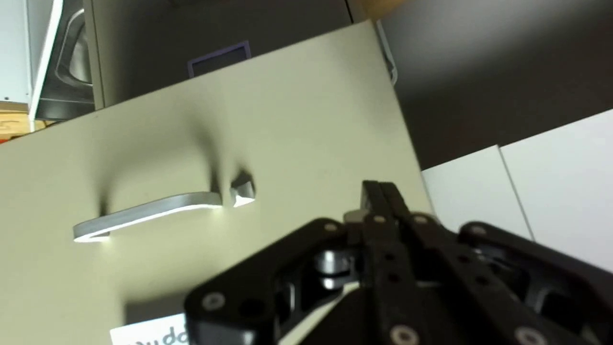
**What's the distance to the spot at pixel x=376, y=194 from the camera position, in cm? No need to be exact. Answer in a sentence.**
Seen from the camera, the spot at pixel x=376, y=194 lies at a depth of 15 centimetres.

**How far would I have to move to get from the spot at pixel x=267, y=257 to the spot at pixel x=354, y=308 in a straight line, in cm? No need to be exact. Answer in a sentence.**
Measured point to point, the spot at pixel x=267, y=257 and the spot at pixel x=354, y=308 are 3 centimetres apart.

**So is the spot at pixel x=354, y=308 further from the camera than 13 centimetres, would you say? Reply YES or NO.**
NO

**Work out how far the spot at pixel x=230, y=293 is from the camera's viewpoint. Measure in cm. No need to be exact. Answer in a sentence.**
Along the camera's viewing axis, the spot at pixel x=230, y=293 is 9 centimetres out.

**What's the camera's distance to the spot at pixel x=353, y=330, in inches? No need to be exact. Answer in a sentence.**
Along the camera's viewing axis, the spot at pixel x=353, y=330 is 3 inches out.

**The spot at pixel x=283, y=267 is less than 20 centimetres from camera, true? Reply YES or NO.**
YES

